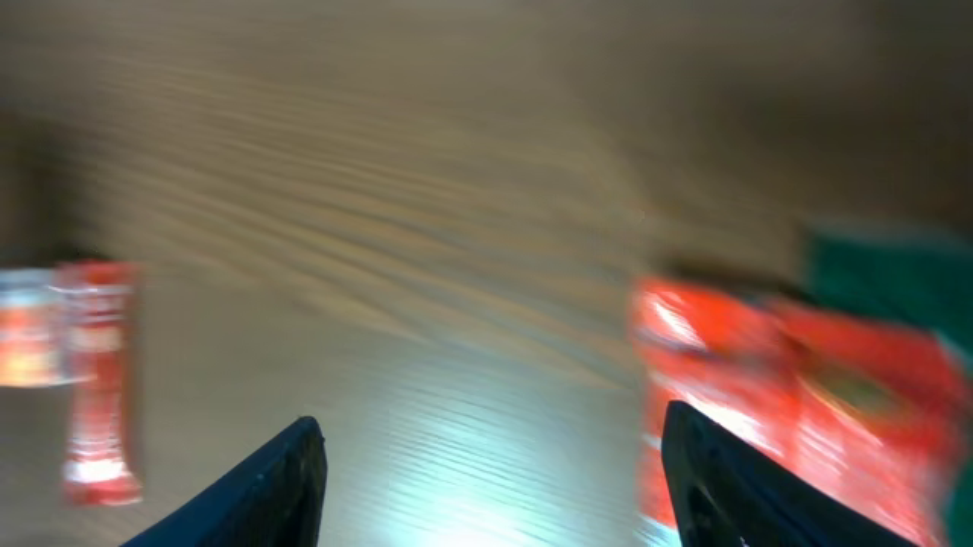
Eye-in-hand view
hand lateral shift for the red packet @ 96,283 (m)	left by 0.256
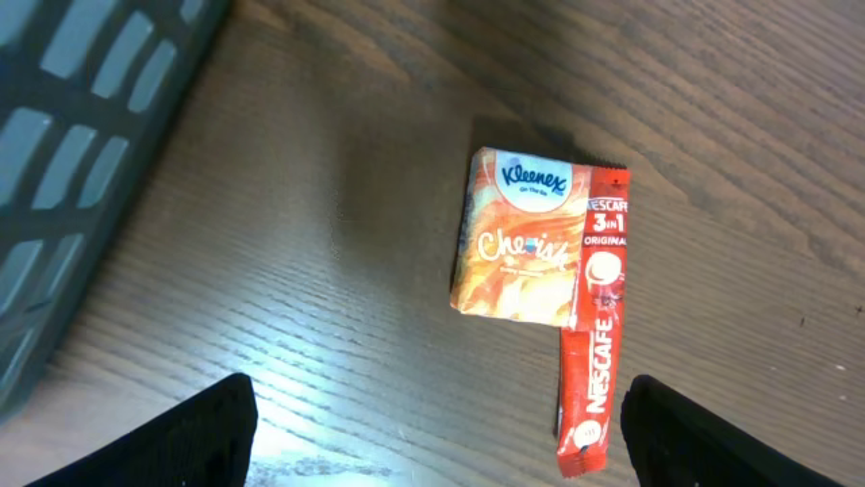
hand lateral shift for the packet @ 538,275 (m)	right by 0.046
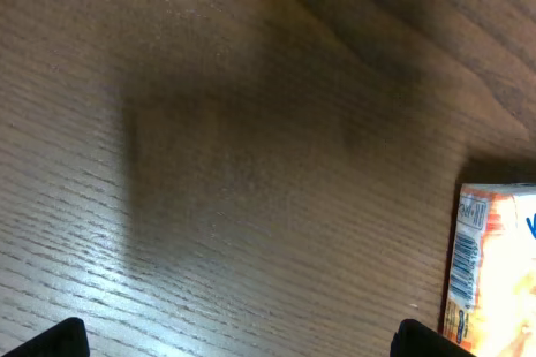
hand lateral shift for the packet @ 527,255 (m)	right by 0.108
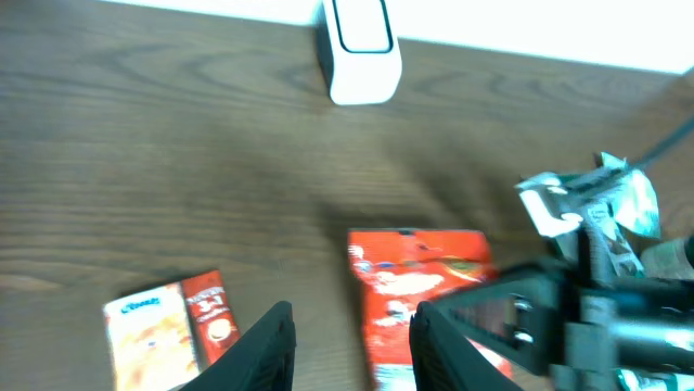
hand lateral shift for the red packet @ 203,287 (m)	left by 0.126
